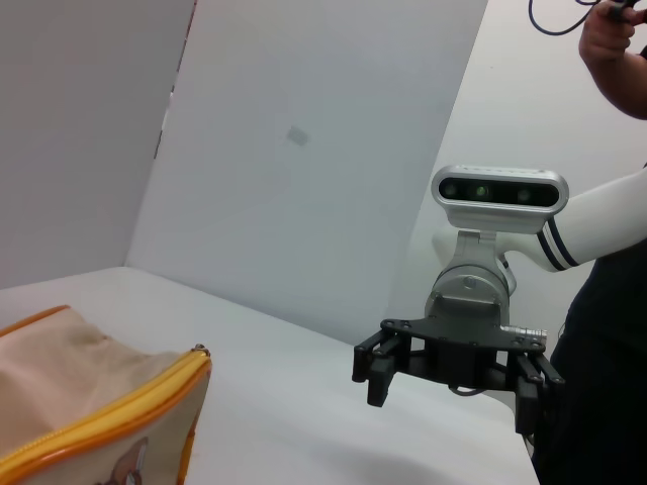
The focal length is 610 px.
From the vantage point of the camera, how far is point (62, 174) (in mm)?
737

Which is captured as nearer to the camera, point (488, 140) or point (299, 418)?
point (299, 418)

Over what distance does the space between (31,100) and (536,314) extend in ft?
6.479

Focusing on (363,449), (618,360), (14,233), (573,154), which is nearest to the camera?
(363,449)

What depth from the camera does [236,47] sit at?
92.6 centimetres

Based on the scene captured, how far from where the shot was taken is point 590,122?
2.124 meters

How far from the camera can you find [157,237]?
95.6 cm

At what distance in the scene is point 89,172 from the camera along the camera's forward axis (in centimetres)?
79.2

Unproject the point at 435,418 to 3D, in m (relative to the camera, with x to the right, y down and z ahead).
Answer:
(0.135, 0.199, 0.707)

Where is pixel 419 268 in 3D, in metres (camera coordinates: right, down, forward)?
(0.331, 0.074, 1.993)

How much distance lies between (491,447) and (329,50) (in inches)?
22.89

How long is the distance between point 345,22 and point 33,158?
472 mm

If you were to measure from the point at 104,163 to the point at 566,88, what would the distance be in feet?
5.868

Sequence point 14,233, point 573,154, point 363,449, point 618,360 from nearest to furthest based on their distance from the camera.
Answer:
point 363,449, point 14,233, point 618,360, point 573,154

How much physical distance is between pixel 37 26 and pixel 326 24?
1.373 ft

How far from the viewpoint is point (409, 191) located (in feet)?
2.930

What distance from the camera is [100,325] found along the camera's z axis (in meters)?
0.673

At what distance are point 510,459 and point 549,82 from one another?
1.783 metres

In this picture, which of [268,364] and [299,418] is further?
[268,364]

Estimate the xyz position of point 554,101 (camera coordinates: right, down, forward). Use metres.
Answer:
(0.818, -0.496, 2.138)

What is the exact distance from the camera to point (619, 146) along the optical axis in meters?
2.116

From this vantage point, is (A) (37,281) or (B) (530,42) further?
(B) (530,42)

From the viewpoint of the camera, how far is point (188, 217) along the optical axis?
3.110 ft
